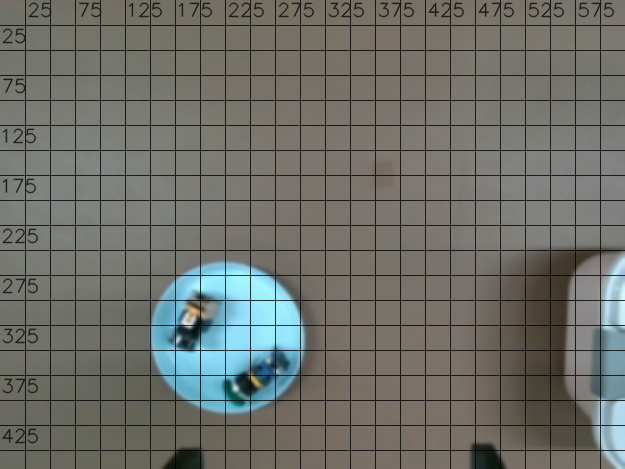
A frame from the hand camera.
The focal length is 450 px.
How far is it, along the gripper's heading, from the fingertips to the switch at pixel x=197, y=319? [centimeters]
35.9 cm

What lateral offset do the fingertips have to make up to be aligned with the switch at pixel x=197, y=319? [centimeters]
Left: 18.8 cm

